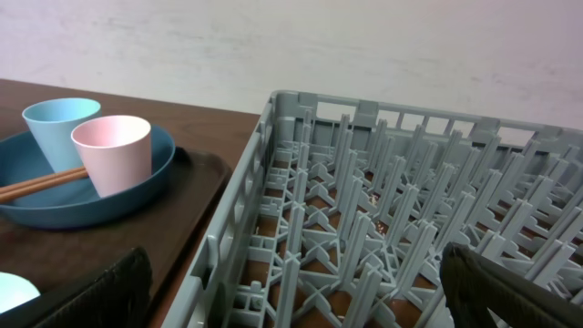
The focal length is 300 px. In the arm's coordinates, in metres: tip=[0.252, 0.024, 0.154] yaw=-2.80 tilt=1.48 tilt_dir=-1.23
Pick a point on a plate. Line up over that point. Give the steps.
Plate: pixel (67, 206)
Where the gripper would land: below the picture
Offset right in the picture ≈ -0.195 m
Offset up in the picture ≈ 0.144 m
Picture right, in the arm's axes = (cos(yaw), sin(yaw)) = (cos(-2.80), sin(-2.80)) = (-0.942, -0.335)
Picture up, in the arm's axes = (-sin(yaw), cos(yaw)) = (0.335, -0.942)
Move = offset right * picture right + offset up * picture up = -0.195 * (-0.942, -0.335) + 0.144 * (0.335, -0.942) = (0.232, -0.070) m
Target = tip + move = (0.252, 0.024) + (0.232, -0.070) = (0.484, -0.046) m
Length of the move = sqrt(0.232^2 + (-0.070)^2) = 0.242 m
Lined up to begin with (within 0.02 m)? 0.242 >= 0.02, so no
